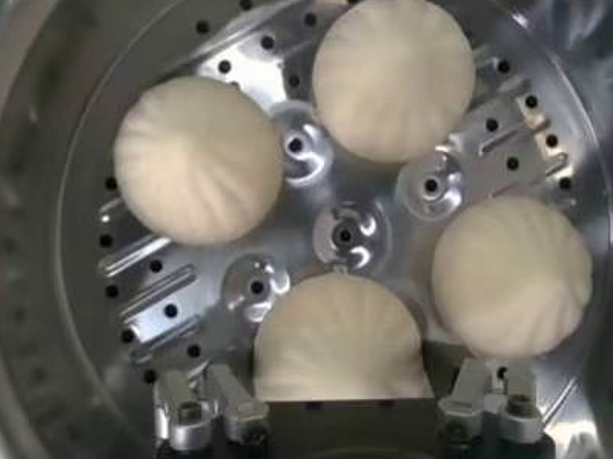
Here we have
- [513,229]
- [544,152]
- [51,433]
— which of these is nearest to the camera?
[51,433]

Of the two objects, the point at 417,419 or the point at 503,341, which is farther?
the point at 503,341

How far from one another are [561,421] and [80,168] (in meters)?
0.259

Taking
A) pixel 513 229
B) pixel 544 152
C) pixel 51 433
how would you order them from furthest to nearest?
pixel 544 152 > pixel 513 229 > pixel 51 433

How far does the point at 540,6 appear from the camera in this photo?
232 millimetres

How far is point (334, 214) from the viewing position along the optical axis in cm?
25.4

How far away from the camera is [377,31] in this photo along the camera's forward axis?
0.719 feet

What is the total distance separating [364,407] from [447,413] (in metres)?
0.026

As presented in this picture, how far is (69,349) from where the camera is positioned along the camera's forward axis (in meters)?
0.238

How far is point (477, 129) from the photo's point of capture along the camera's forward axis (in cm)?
25.0

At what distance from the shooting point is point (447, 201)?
250 mm

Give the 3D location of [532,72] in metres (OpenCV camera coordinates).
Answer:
(0.111, -0.077, 0.246)

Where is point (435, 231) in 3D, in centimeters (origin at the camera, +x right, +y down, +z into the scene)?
(6.5, 0.1, 25.0)

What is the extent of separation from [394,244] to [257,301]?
7.4 centimetres

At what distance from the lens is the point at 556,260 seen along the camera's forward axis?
0.700ft

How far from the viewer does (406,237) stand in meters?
0.252

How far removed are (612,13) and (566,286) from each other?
114 millimetres

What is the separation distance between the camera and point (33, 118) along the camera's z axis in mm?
216

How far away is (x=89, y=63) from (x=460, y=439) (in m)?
0.217

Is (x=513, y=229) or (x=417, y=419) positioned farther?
(x=513, y=229)

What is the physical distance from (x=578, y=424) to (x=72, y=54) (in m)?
0.270

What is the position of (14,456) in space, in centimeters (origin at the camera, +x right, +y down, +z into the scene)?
(-10.3, 8.0, 17.8)

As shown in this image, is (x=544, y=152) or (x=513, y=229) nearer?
(x=513, y=229)
